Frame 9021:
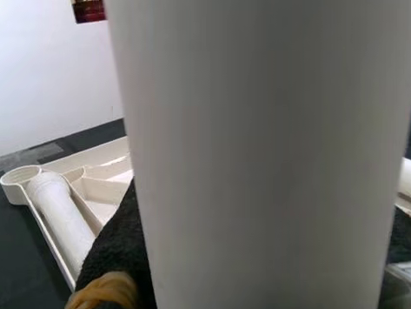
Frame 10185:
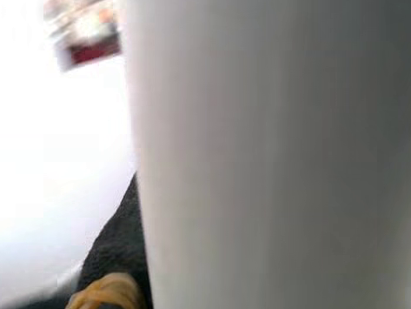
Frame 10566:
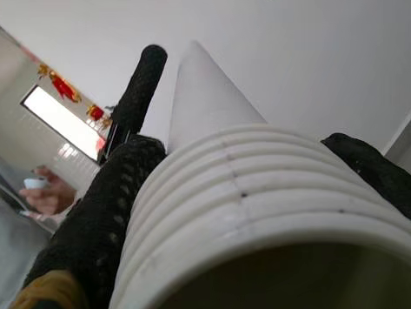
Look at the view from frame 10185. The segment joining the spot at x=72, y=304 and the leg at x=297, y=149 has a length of 5 cm.
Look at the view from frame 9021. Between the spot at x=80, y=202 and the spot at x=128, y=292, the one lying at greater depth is the spot at x=80, y=202.
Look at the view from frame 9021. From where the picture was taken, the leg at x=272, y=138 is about 5 cm away.
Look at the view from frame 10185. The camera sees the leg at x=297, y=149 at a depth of 5 cm.
